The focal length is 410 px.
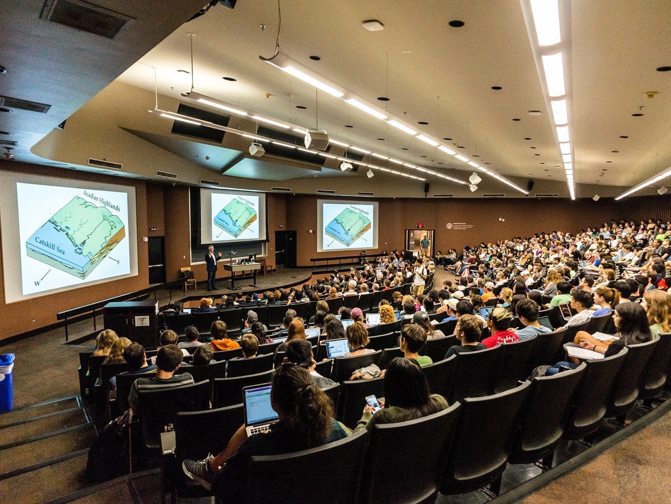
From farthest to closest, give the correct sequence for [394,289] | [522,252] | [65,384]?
[522,252], [394,289], [65,384]

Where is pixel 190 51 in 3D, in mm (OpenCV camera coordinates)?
(-2335, -3225, 6575)

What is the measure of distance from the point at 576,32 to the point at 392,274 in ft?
34.1

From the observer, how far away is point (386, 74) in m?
6.51

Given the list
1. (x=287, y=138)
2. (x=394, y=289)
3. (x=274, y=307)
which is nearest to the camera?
(x=274, y=307)

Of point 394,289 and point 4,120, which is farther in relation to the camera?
point 394,289

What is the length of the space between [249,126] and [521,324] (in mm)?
9852

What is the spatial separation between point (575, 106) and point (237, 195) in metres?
12.8

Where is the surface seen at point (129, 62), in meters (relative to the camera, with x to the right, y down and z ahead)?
(-1.74, -1.60, 3.45)

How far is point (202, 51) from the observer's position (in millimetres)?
6507

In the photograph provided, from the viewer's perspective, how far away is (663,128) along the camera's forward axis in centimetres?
841

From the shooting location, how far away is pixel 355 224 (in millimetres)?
22649

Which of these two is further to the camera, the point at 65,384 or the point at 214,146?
the point at 214,146

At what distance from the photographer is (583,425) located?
2.69m

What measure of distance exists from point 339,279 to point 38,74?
10710 millimetres

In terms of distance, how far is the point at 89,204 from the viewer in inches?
406

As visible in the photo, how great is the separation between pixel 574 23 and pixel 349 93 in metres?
2.49

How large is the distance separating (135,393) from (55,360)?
5.56 m

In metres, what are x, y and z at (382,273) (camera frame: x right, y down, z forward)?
(1.70, 0.79, 14.78)

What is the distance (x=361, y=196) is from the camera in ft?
72.2

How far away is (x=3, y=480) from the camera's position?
3.49 m

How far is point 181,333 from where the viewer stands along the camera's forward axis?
8139 millimetres

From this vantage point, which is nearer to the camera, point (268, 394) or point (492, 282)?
point (268, 394)
